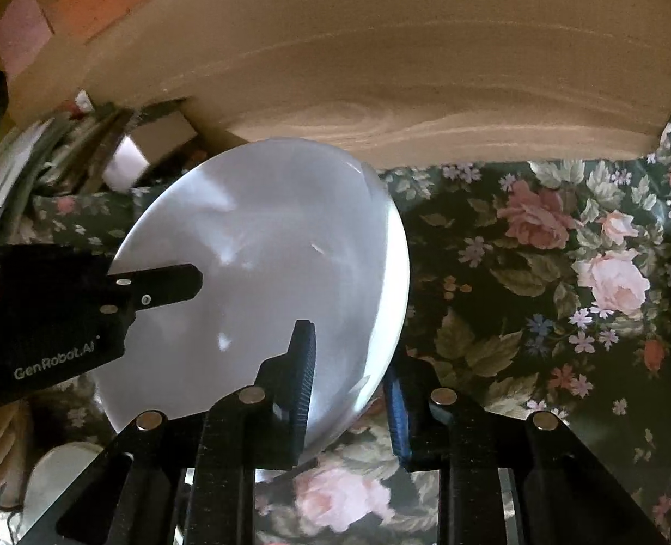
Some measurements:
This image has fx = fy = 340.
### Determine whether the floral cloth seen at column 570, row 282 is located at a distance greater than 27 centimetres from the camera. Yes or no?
No

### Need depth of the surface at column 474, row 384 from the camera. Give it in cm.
Approx. 15.7 centimetres

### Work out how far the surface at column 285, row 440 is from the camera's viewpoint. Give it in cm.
Approx. 7.0 centimetres

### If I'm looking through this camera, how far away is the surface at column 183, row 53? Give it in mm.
Approx. 212 millimetres

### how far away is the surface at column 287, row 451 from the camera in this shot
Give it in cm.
Approx. 6.8 centimetres

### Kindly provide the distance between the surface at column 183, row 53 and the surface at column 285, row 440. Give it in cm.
Approx. 28.3 centimetres

